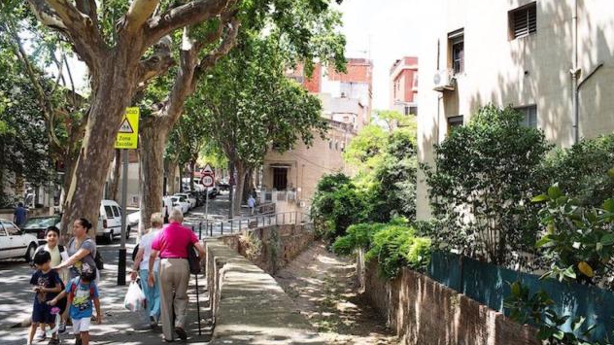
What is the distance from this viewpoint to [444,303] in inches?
451

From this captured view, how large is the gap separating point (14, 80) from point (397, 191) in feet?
61.9

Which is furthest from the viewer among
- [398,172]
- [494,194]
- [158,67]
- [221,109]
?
[221,109]

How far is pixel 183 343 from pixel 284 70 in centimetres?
2918

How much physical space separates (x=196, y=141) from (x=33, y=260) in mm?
45785

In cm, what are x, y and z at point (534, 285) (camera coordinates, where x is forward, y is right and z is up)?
(829, 321, -159)

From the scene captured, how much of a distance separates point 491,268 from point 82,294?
21.1 ft

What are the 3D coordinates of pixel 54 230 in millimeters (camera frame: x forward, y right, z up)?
(8241, -3532, -816)

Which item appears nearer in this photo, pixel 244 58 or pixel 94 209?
pixel 94 209

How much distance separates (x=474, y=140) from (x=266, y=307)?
5495 mm

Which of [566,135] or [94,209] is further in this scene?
[566,135]

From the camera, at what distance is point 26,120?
31.6 metres

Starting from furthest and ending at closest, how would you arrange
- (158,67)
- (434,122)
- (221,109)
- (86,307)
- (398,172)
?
(221,109) > (398,172) > (434,122) > (158,67) > (86,307)

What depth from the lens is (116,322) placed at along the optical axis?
9781 mm

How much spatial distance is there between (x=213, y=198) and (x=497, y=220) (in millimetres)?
54234

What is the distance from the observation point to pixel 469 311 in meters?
10.2

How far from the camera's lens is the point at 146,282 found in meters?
9.44

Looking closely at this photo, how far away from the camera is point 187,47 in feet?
51.3

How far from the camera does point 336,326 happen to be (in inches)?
637

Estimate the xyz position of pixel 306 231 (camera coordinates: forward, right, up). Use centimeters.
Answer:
(3616, -3, -364)

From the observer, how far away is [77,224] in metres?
8.03

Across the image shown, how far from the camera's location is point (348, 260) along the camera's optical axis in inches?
1276

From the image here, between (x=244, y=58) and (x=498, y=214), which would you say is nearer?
(x=498, y=214)
